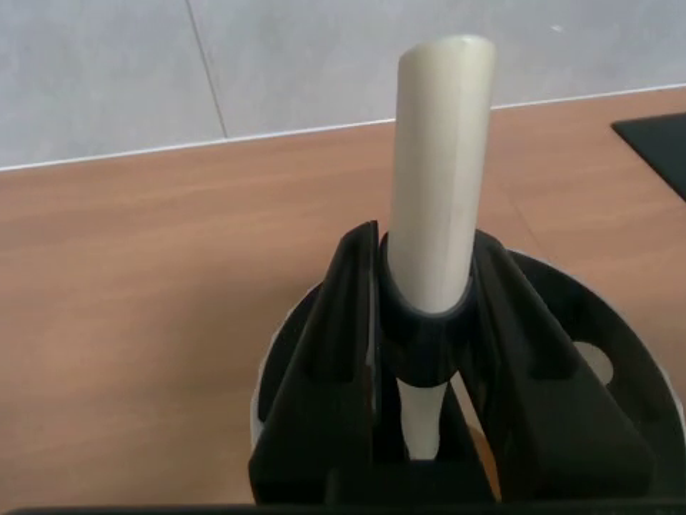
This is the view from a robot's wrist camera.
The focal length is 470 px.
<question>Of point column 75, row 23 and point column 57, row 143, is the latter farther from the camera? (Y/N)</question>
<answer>Y.</answer>
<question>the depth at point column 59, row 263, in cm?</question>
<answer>47.4 cm.</answer>
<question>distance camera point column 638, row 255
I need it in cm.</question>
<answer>Its depth is about 40.8 cm.</answer>
